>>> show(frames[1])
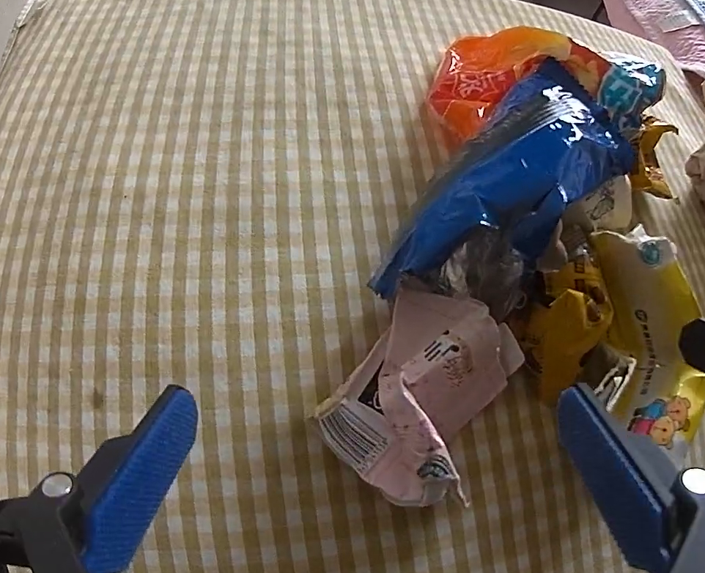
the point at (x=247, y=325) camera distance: 16.1 centimetres
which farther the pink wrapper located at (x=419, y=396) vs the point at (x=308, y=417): the point at (x=308, y=417)
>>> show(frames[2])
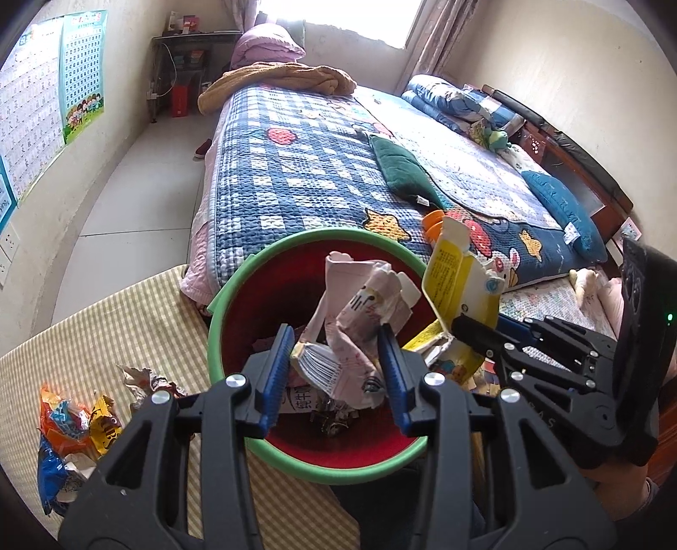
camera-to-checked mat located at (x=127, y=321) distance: 25.4 centimetres
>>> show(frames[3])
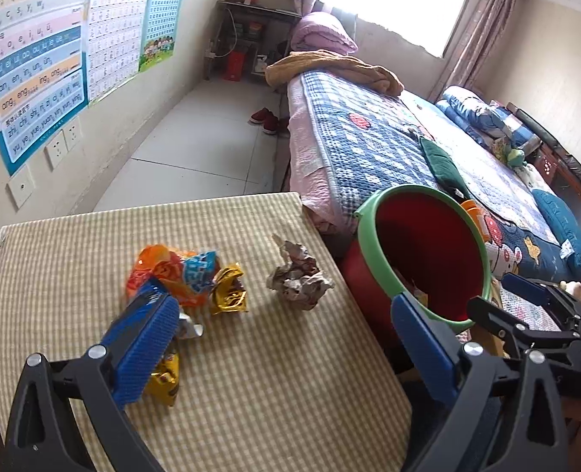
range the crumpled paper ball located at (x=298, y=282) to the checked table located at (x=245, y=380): 13.5 centimetres
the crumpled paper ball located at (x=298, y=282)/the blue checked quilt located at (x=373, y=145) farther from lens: the blue checked quilt
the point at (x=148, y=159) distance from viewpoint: 107.9 centimetres
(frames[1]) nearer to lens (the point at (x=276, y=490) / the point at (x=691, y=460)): the point at (x=276, y=490)
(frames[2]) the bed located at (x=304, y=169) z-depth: 51.2 centimetres
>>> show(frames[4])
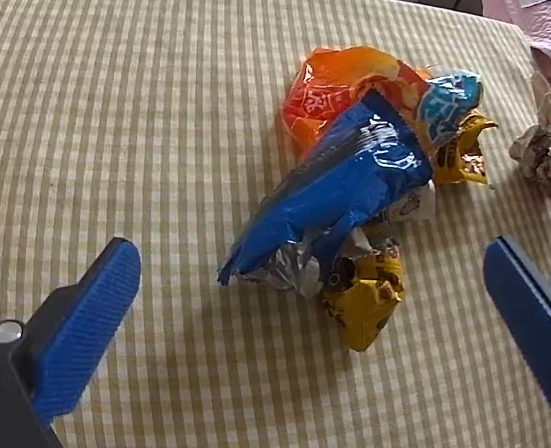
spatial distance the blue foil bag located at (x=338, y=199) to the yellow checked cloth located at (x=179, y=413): 13.5 centimetres
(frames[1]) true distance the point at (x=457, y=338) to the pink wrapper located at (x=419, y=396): 2.1 centimetres
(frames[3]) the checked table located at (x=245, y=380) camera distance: 26.2 centimetres
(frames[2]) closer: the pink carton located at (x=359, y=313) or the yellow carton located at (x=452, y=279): the pink carton
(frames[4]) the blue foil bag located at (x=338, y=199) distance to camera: 19.0 centimetres
